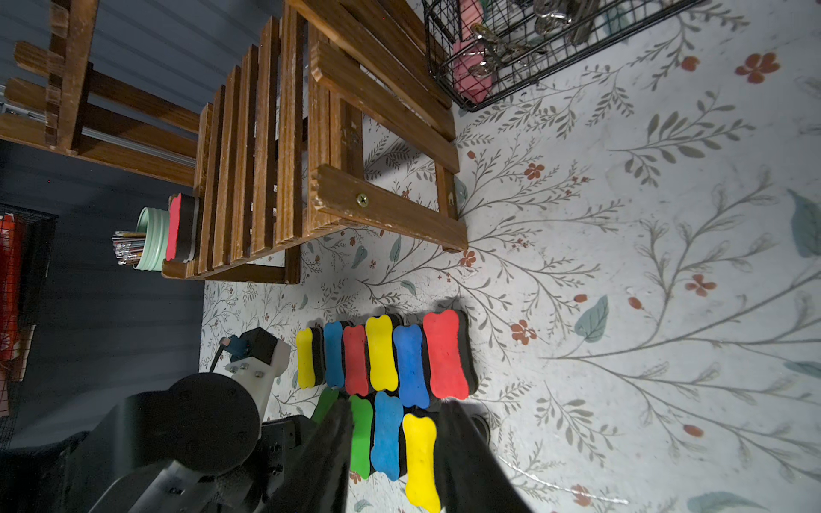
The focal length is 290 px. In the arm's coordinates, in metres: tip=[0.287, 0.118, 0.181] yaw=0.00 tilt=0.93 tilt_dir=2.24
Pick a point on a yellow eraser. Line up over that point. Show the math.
Yellow eraser: at (380, 325)
Going straight down, the gripper lands at: (541, 359)
Offset right in the picture: about -0.154 m
Offset up in the picture: about 0.022 m
Picture right, in the arm's axes = (cos(yaw), sin(yaw)) = (cos(0.00), sin(0.00)) = (1.000, 0.000)
Picture up, in the arm's axes = (-sin(yaw), cos(yaw)) = (0.000, 1.000)
Move = offset right * picture right + offset up * picture up = -0.154 * (1.000, 0.000) + 0.022 * (0.000, 1.000) = (-0.154, 0.022) m
Goal = tip + move = (0.287, 0.118) + (-0.154, 0.022) = (0.133, 0.140) m
Length of the move = sqrt((-0.154)^2 + 0.022^2) = 0.156 m
Already lined up (within 0.02 m)? 0.156 >= 0.02, so no
